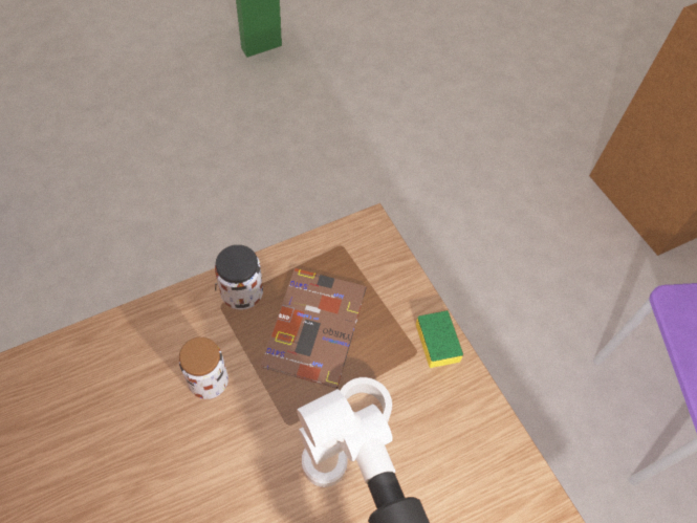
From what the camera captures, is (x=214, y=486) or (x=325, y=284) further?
(x=325, y=284)

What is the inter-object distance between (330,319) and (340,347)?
63 mm

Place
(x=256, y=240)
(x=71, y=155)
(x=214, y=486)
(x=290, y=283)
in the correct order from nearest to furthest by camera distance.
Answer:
1. (x=214, y=486)
2. (x=290, y=283)
3. (x=256, y=240)
4. (x=71, y=155)

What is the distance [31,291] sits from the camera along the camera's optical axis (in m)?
2.30

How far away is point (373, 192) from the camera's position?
2.58 m

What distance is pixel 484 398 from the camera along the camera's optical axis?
4.276 feet

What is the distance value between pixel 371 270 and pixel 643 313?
3.056 feet

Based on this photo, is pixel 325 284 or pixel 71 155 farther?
pixel 71 155

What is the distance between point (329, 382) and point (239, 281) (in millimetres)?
255

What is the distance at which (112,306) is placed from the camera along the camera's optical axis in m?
2.29

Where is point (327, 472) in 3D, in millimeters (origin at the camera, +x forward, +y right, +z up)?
(1180, -36, -364)

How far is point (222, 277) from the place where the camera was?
1.27 m

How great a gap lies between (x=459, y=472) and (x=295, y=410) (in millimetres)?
315

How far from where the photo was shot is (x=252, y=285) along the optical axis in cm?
130.2

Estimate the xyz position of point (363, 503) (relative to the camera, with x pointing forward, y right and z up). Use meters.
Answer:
(1.193, 0.025, -0.422)

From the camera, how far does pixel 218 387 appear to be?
1245 millimetres

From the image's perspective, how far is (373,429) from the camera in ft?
3.29
